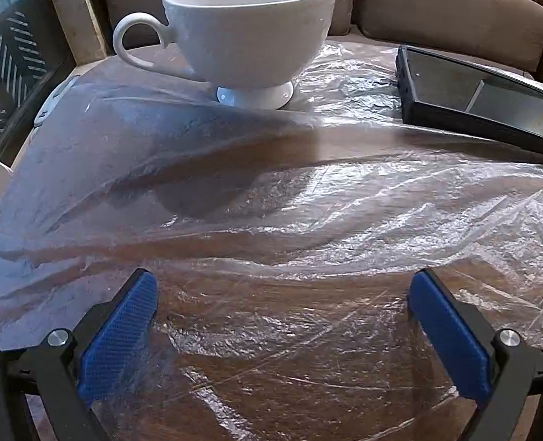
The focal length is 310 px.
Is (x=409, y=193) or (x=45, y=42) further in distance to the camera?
(x=45, y=42)

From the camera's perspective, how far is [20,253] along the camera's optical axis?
0.12 m

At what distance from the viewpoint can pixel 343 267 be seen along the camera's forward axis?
116 mm

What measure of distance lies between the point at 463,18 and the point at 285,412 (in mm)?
1335

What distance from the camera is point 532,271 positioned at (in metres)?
0.11

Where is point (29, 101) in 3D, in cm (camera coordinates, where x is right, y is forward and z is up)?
(-95.1, 84.6, 43.0)

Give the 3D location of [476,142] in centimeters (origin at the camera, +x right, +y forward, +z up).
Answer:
(12.1, 14.7, 4.3)

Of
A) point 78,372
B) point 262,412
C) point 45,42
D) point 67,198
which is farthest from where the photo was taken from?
point 45,42

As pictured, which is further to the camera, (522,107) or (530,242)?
(522,107)

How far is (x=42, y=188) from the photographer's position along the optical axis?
0.14m

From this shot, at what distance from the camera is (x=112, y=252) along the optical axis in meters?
0.12

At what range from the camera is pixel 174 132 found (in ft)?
0.51

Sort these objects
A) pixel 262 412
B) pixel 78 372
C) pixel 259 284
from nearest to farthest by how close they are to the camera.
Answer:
pixel 78 372, pixel 262 412, pixel 259 284

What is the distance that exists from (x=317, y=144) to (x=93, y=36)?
127.1 centimetres

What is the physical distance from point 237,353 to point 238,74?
11.7 centimetres

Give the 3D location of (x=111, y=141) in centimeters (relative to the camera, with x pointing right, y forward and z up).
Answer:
(-9.3, 15.5, 4.3)

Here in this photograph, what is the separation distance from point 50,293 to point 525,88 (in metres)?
0.33

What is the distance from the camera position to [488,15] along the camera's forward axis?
0.78 metres

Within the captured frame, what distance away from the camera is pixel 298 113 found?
15.8 cm

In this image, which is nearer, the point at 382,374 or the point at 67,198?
the point at 382,374

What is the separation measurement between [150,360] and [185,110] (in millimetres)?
132

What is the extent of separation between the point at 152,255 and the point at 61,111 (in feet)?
0.49

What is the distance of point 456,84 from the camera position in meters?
0.15
